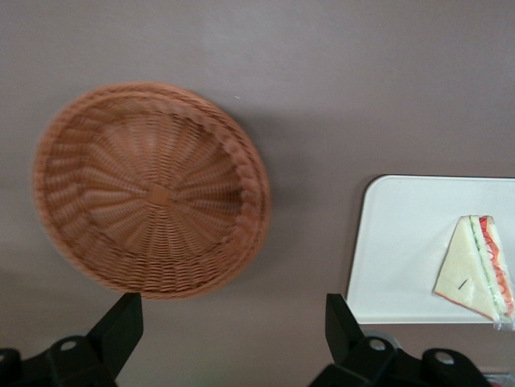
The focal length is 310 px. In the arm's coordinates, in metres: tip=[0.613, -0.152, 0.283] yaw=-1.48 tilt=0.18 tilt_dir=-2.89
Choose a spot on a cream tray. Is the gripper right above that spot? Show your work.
Cream tray: at (402, 258)
Going straight down, the gripper lands at: (242, 171)
Error right in the image ≈ 0.251 m
Error up in the image ≈ -0.158 m
Image right, in the arm's axes = (cos(yaw), sin(yaw)) = (cos(-1.48), sin(-1.48)) = (0.091, -0.996)
Image up, in the arm's axes = (-sin(yaw), cos(yaw)) = (0.996, 0.091)
Move = error right × image right + error up × image up = 0.251 × (0.091, -0.996) + (-0.158) × (0.996, 0.091) = (-0.135, -0.264) m
Goal = tip + move = (0.613, -0.152) + (-0.135, -0.264) = (0.478, -0.416) m
Distance to move = √((-0.135)² + (-0.264)²) = 0.297 m
Lined up (within 0.02 m)? 0.297 ≥ 0.02, so no
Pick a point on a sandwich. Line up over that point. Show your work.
Sandwich: at (476, 267)
Going straight down, the gripper lands at: (242, 171)
Error right in the image ≈ 0.326 m
Error up in the image ≈ -0.139 m
Image right, in the arm's axes = (cos(yaw), sin(yaw)) = (cos(-1.48), sin(-1.48)) = (0.091, -0.996)
Image up, in the arm's axes = (-sin(yaw), cos(yaw)) = (0.996, 0.091)
Move = error right × image right + error up × image up = 0.326 × (0.091, -0.996) + (-0.139) × (0.996, 0.091) = (-0.109, -0.337) m
Goal = tip + move = (0.613, -0.152) + (-0.109, -0.337) = (0.504, -0.489) m
Distance to move = √((-0.109)² + (-0.337)²) = 0.354 m
Lined up already (within 0.02 m)? 0.354 ≥ 0.02, so no
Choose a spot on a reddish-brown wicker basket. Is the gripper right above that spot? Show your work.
Reddish-brown wicker basket: at (154, 194)
Going straight down, the gripper lands at: (242, 171)
Error right in the image ≈ -0.125 m
Error up in the image ≈ -0.038 m
Image right, in the arm's axes = (cos(yaw), sin(yaw)) = (cos(-1.48), sin(-1.48)) = (0.091, -0.996)
Image up, in the arm's axes = (-sin(yaw), cos(yaw)) = (0.996, 0.091)
Move = error right × image right + error up × image up = -0.125 × (0.091, -0.996) + (-0.038) × (0.996, 0.091) = (-0.049, 0.121) m
Goal = tip + move = (0.613, -0.152) + (-0.049, 0.121) = (0.564, -0.031) m
Distance to move = √((-0.049)² + 0.121²) = 0.131 m
Lined up (within 0.02 m)? 0.131 ≥ 0.02, so no
